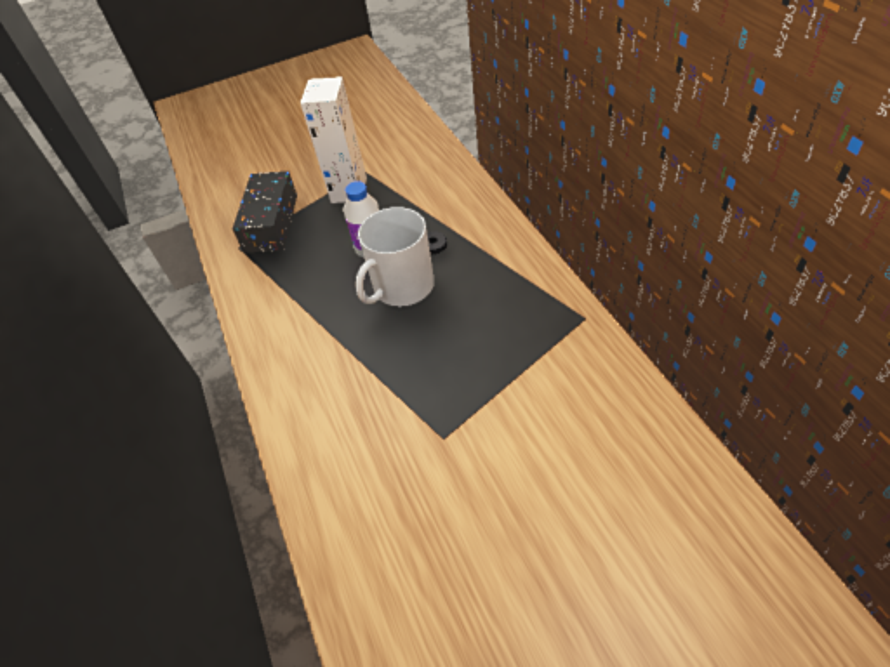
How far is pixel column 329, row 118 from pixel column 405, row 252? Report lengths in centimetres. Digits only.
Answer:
27.5
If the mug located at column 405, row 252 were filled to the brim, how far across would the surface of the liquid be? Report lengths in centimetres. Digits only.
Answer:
8.9
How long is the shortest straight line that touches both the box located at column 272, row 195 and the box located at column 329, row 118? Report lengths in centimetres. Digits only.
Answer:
6.4
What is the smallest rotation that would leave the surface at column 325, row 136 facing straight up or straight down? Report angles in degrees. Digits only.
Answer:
90
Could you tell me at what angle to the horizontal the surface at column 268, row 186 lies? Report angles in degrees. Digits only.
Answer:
0
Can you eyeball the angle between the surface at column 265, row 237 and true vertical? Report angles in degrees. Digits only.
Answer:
0
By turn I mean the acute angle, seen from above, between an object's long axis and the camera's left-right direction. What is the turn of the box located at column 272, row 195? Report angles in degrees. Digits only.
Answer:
89
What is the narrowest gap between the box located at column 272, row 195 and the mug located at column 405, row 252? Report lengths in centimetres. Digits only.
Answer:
17.3
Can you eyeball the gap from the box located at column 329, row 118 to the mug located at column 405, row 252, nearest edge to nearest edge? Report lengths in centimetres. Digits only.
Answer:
16.8
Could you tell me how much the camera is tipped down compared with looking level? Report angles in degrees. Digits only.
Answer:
50
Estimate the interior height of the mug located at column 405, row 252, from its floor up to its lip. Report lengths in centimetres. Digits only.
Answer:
10.0
